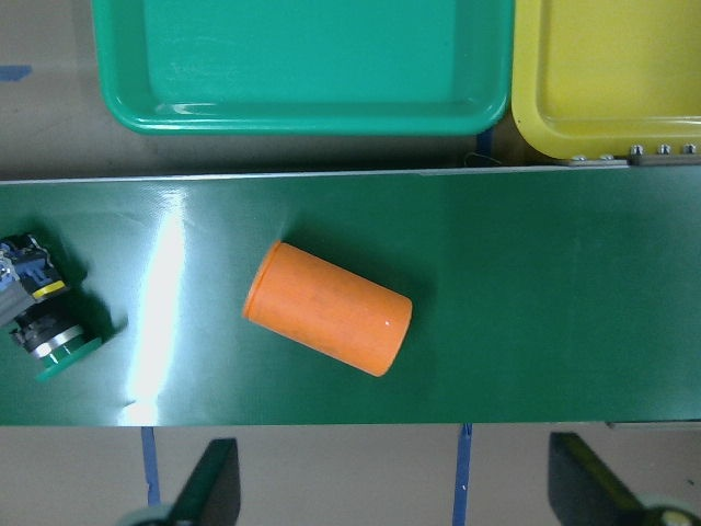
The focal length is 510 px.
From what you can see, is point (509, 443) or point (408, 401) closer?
point (408, 401)

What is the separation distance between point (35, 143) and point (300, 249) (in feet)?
0.69

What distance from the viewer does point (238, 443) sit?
1.296ft

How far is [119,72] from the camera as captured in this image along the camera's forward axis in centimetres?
31.3

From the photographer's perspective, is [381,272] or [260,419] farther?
[260,419]

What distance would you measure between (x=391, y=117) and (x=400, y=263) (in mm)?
93

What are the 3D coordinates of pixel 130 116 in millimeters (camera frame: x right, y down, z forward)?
(-137, -90, 314)

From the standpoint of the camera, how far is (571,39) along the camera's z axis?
0.32 metres

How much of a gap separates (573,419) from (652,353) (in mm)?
59

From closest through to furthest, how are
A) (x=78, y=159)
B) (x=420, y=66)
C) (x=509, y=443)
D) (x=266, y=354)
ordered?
(x=266, y=354), (x=420, y=66), (x=78, y=159), (x=509, y=443)

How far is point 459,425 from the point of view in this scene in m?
0.39

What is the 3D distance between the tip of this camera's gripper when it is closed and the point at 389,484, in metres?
0.27

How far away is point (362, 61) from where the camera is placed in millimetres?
326

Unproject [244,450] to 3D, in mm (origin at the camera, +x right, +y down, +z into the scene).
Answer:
(-84, 146, 396)

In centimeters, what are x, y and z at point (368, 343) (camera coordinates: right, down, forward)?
(0.8, 4.1, 25.8)

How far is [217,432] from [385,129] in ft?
0.85

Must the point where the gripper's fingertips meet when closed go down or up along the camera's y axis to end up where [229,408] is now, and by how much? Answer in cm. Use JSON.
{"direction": "down", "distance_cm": 3.0}

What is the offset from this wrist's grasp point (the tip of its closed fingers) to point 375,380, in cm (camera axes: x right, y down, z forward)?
(0.2, 1.2, 14.3)

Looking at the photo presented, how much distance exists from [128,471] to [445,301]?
295mm

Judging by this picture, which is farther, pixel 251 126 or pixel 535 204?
pixel 251 126

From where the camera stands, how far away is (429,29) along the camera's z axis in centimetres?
32.0

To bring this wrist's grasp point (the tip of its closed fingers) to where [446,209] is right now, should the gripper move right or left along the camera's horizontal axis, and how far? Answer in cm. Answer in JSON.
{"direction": "right", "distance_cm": 4.0}

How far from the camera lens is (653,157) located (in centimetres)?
27.2

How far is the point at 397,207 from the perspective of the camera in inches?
11.06

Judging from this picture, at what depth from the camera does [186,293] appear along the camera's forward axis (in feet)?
0.97

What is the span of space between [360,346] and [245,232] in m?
0.09

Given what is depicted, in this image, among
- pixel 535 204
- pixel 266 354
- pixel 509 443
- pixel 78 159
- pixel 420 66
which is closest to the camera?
pixel 535 204
